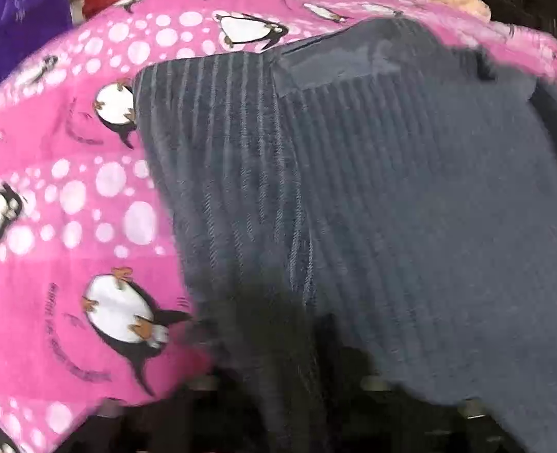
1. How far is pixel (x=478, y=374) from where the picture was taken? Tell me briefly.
Pixel (x=478, y=374) appears at a camera distance of 11.5cm.
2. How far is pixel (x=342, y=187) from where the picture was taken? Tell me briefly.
Pixel (x=342, y=187) appears at a camera distance of 15.5cm.
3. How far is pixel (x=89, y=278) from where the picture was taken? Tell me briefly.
Pixel (x=89, y=278) appears at a camera distance of 13.2cm.
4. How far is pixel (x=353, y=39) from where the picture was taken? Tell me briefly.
Pixel (x=353, y=39) appears at a camera distance of 19.3cm.
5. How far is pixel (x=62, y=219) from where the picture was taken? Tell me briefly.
Pixel (x=62, y=219) appears at a camera distance of 14.2cm.
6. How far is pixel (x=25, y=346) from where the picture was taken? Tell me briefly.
Pixel (x=25, y=346) appears at a camera distance of 10.7cm.
